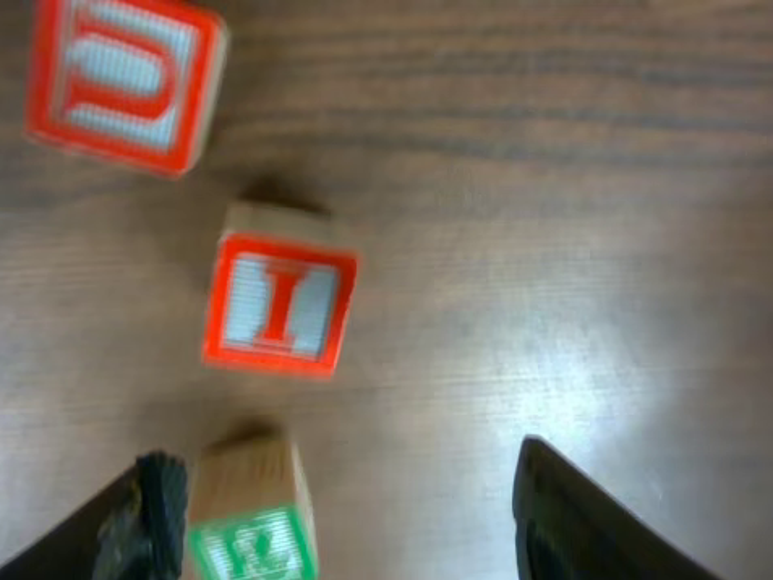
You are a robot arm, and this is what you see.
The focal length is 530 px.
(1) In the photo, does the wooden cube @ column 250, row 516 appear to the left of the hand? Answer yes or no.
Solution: Yes
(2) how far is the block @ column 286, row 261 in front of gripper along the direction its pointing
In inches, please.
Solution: 1.3
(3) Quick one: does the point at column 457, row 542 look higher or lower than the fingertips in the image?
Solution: Lower
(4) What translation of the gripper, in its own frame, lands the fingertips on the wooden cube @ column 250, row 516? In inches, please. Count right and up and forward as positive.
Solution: -0.7, -1.3, 0.8
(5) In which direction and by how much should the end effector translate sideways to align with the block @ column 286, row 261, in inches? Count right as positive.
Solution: -0.3
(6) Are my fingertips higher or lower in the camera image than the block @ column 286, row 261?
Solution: Lower
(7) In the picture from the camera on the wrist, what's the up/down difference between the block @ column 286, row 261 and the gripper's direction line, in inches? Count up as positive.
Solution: 1.1
